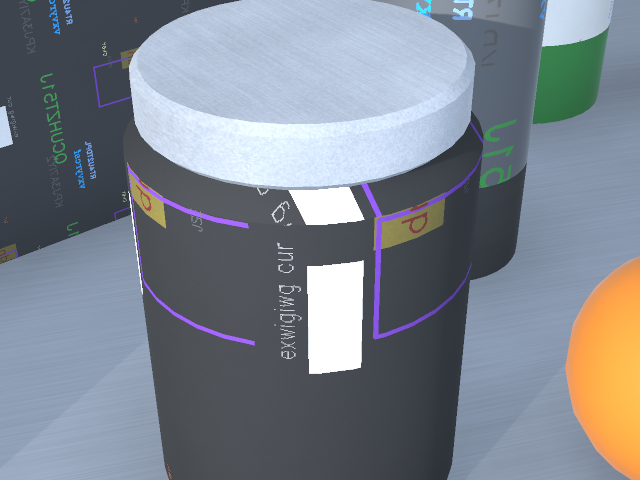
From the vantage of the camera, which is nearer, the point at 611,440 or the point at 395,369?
the point at 395,369

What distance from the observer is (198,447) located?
0.804ft

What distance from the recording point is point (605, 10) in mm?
459

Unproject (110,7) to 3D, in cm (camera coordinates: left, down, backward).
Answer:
(7.7, -8.5, -35.7)

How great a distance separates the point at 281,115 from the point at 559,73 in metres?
0.298

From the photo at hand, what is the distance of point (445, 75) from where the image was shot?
0.209 metres

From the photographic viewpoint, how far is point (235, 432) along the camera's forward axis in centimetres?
23.3

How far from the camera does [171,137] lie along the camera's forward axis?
0.661 ft

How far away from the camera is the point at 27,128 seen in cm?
35.7

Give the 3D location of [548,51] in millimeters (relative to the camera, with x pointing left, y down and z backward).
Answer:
(-106, -88, -453)

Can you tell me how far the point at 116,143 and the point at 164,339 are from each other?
0.550 ft

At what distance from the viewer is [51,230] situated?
383 mm

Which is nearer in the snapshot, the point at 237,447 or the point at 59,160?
the point at 237,447

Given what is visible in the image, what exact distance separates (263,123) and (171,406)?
90 mm

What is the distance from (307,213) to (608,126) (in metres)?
0.312

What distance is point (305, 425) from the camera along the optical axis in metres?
0.227
